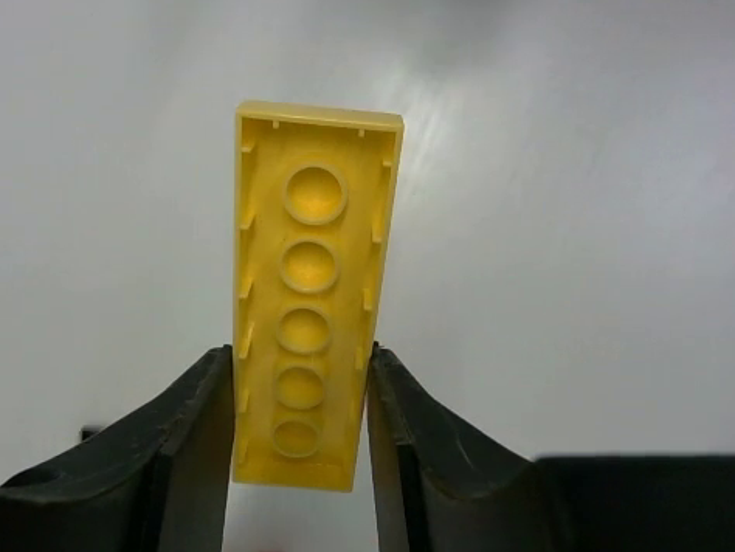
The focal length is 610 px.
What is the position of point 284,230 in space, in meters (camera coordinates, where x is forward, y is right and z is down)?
(0.126, -0.017, -0.009)

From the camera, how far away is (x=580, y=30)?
301 mm

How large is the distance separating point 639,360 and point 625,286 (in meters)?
0.038

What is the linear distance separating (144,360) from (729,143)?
0.313 metres

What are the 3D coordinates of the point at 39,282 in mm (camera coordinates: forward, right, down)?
(322, -180, 4)

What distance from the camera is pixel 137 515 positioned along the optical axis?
68 millimetres

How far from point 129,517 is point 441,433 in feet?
0.151

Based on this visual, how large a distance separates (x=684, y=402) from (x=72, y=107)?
1.146 ft

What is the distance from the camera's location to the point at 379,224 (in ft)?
0.413

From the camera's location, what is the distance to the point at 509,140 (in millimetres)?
305

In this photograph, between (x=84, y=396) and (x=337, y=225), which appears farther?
(x=84, y=396)

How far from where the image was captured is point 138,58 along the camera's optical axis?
0.313m

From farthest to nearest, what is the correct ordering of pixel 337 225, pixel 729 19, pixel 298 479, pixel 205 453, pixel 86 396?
1. pixel 86 396
2. pixel 729 19
3. pixel 298 479
4. pixel 337 225
5. pixel 205 453

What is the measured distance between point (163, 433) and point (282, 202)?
0.053 m

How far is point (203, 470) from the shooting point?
104 millimetres

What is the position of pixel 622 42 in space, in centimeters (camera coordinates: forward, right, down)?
(30.0, 12.2, -11.2)

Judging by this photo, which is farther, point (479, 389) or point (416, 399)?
point (479, 389)

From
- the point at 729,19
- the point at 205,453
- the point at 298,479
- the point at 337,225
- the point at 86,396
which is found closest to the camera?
the point at 205,453

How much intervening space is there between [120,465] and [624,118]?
0.292 metres

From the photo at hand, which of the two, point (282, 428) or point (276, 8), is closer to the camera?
point (282, 428)

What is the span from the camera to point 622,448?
309mm

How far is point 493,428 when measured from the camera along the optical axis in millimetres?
312

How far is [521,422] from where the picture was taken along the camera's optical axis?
31.1cm
